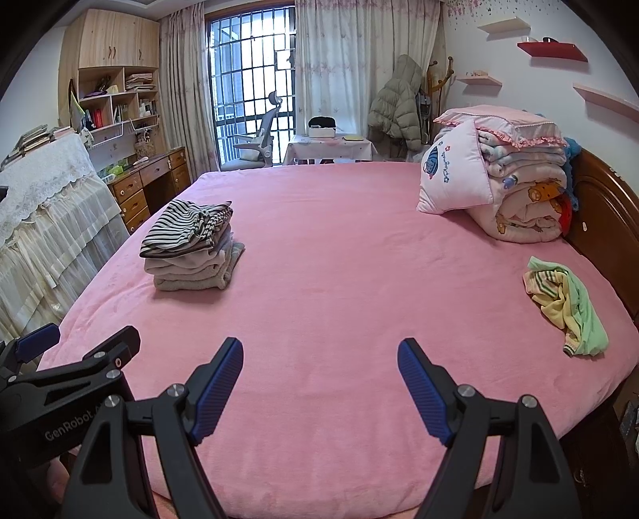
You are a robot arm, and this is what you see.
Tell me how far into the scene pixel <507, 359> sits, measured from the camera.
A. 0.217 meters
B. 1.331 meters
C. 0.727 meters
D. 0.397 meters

D

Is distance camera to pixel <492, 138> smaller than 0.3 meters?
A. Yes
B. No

B

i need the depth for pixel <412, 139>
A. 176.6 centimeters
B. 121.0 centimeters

A

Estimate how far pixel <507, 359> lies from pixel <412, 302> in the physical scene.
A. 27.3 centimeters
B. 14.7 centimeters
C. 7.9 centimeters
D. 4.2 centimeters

A

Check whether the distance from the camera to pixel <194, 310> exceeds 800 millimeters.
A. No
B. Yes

A

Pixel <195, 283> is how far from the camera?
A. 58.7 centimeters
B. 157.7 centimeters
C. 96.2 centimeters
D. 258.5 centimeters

A

